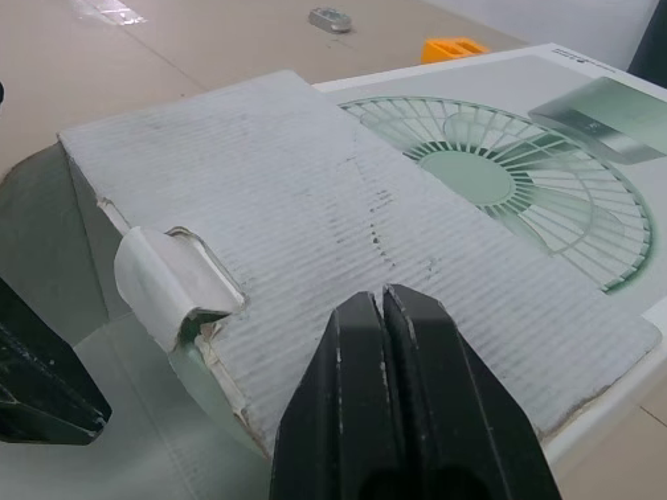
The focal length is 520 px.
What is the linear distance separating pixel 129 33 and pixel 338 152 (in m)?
0.384

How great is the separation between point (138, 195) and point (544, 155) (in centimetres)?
13.0

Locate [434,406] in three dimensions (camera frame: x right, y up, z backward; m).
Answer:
(0.012, -0.019, -0.063)

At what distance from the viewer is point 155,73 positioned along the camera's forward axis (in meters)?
0.396

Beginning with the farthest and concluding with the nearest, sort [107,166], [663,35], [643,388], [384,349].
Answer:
1. [663,35]
2. [107,166]
3. [643,388]
4. [384,349]

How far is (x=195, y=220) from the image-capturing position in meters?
0.127

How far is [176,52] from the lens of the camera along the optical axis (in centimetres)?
43.2

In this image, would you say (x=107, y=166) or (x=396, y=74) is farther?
(x=396, y=74)

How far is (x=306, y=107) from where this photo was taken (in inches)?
6.82

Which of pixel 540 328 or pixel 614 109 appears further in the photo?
pixel 614 109

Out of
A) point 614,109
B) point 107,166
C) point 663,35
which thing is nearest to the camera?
point 107,166

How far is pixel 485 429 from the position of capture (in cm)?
6.2

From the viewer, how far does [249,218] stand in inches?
5.07

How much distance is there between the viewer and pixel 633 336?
0.111 m

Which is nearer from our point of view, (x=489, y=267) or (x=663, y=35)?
(x=489, y=267)

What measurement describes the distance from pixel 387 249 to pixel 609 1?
0.644 meters

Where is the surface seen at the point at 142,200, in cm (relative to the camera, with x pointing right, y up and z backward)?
(-4.8, 1.2, -13.2)

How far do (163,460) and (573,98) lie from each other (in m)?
0.212

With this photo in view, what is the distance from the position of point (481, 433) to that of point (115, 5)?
1.840 ft

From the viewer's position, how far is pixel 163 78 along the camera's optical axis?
39.1cm

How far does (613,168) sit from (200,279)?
0.143 meters

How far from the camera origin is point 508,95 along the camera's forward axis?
0.699 ft

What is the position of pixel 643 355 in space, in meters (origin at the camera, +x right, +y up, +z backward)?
(0.066, -0.022, -0.107)
